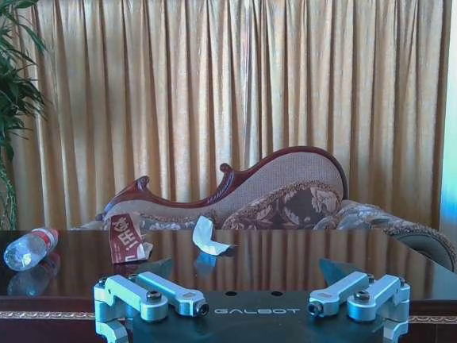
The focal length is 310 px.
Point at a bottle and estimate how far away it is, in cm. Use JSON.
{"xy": [24, 253], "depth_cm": 61.8}
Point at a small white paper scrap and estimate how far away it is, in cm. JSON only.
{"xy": [204, 229], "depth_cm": 76.6}
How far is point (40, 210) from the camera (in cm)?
271.3
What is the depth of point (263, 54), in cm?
253.6
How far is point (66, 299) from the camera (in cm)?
51.5
